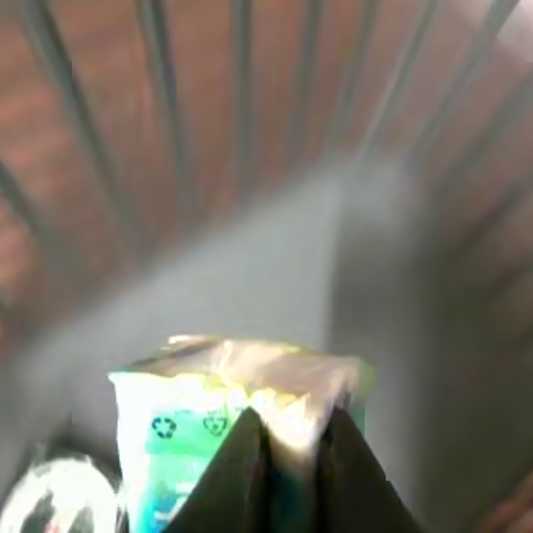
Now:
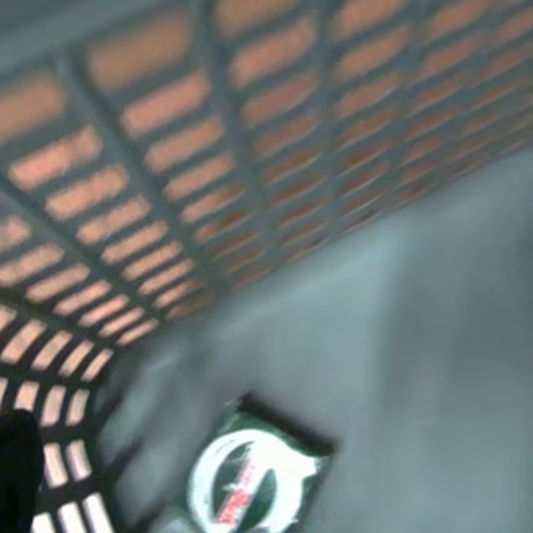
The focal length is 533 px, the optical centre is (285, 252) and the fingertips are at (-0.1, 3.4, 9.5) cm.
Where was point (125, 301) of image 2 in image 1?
out of view
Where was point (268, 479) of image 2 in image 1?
[80, 522]
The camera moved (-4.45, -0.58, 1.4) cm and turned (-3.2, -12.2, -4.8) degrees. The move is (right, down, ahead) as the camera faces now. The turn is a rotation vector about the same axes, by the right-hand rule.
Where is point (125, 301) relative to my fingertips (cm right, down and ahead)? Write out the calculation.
Match in image 1: out of view, so can't triangulate
Depth ≈ 25.8 cm
Right of the camera = (x - centre x) · depth / focal length = (125 - 285) · 25.8 / 533 = -7.7 cm
Down from the camera = (y - centre y) · depth / focal length = (301 - 252) · 25.8 / 533 = 2.4 cm
From the fingertips = (right, down, depth) - fingertips = (-7.7, 2.4, 25.8) - (-0.1, 3.4, 9.5) = (-7.6, -1.0, 16.3) cm
Between the fingers? no
